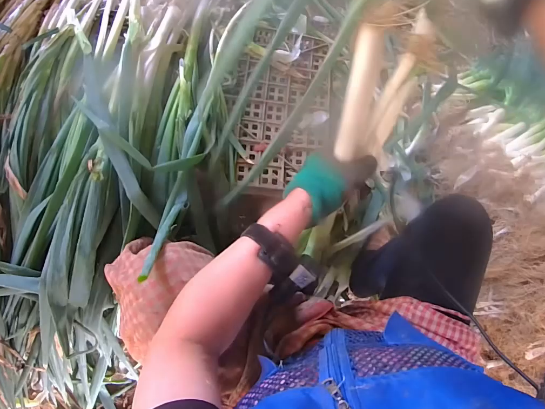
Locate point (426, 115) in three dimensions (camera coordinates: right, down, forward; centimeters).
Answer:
(48.6, -28.7, 95.3)

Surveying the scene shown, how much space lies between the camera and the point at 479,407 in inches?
6.11

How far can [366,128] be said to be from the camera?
0.402 meters

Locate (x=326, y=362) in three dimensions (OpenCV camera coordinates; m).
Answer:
(0.043, 0.135, 0.260)

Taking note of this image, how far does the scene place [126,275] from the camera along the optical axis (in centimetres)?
37.6

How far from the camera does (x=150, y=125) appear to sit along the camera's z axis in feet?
1.894

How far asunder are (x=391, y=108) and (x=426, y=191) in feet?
2.207

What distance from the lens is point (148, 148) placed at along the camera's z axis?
1.853 ft

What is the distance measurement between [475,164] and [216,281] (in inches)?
33.73

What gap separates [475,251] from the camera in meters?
0.471

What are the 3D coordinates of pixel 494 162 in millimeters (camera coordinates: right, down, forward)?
(631, -118, 793)

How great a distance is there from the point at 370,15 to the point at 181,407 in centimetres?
41.2

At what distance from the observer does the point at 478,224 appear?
473 millimetres

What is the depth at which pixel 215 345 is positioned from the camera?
311mm

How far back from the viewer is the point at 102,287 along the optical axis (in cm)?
50.1
